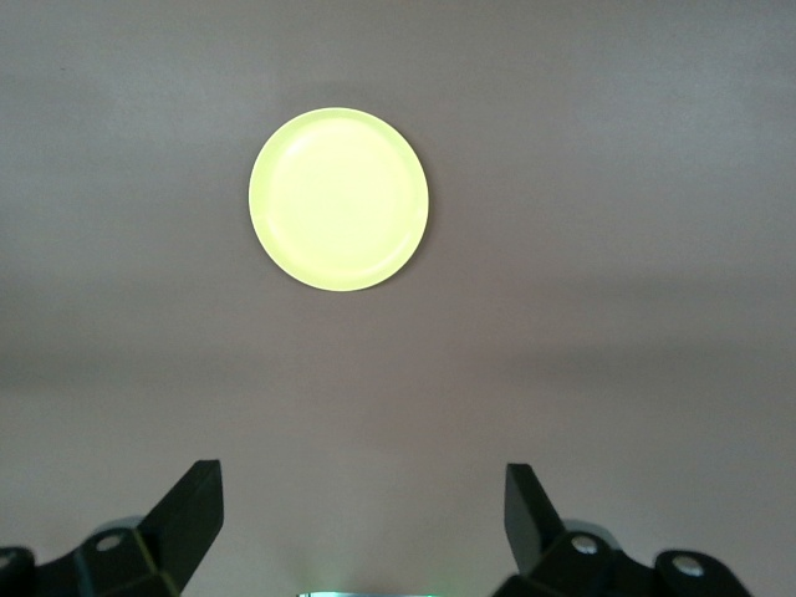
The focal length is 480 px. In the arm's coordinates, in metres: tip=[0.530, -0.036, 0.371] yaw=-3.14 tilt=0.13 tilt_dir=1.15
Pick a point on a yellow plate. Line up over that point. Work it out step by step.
Yellow plate: at (338, 200)
Going straight down, the gripper lands at: (405, 277)
Gap right in the picture ≈ -0.069 m
Gap up in the picture ≈ 0.082 m
Picture right, in the arm's axes = (cos(yaw), sin(yaw)) = (cos(-3.14), sin(-3.14)) = (-1.000, -0.002)
Picture up, in the arm's axes = (-sin(yaw), cos(yaw)) = (0.002, -1.000)
Move = gap right × picture right + gap up × picture up = -0.069 × (-1.000, -0.002) + 0.082 × (0.002, -1.000) = (0.069, -0.082) m
Goal = tip + move = (0.530, -0.036) + (0.069, -0.082) = (0.599, -0.118) m
Distance to move = √(0.069² + (-0.082)²) = 0.107 m
Already lined up (within 0.02 m)? 0.107 ≥ 0.02, so no
